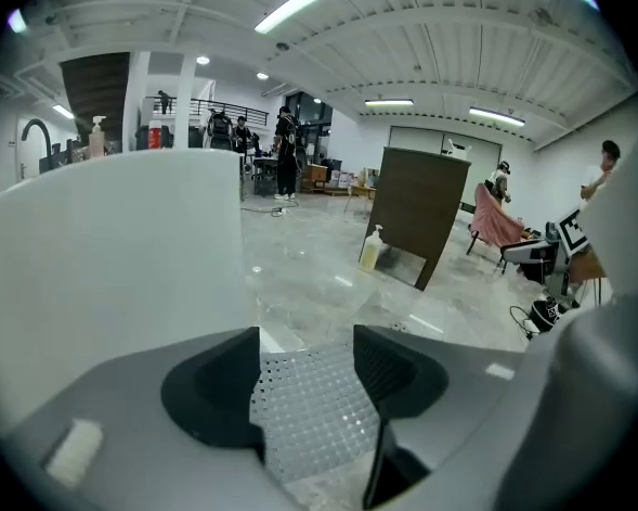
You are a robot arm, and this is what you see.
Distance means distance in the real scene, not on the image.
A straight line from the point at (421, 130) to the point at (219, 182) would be 621.3 centimeters long.
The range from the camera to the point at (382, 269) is 110.0 centimeters.
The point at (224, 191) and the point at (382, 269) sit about 107.6 centimeters from each other.
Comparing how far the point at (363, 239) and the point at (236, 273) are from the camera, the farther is the point at (363, 239).
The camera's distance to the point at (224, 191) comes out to 22.4 centimeters.
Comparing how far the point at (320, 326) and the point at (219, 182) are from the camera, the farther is the point at (320, 326).
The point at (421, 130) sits 384.3 centimeters from the camera.
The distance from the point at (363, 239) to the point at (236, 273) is 143.6 centimeters.
